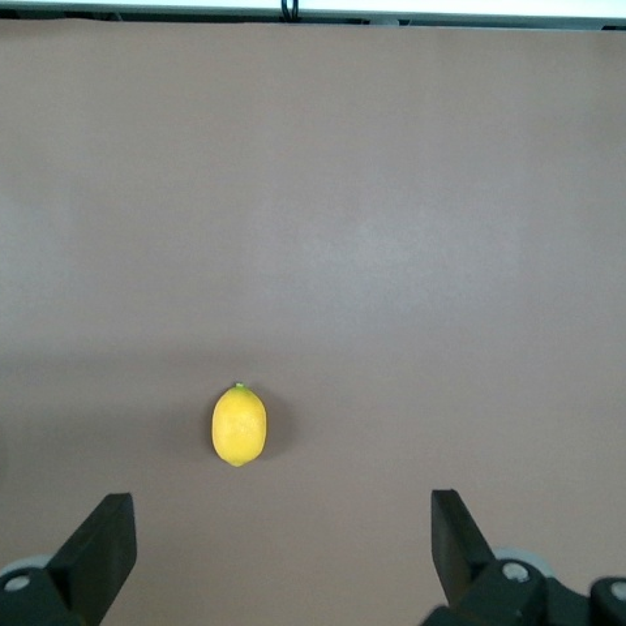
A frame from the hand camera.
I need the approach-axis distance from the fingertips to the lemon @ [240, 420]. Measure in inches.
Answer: 15 in
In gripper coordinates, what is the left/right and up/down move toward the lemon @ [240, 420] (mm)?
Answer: left 69 mm, down 98 mm
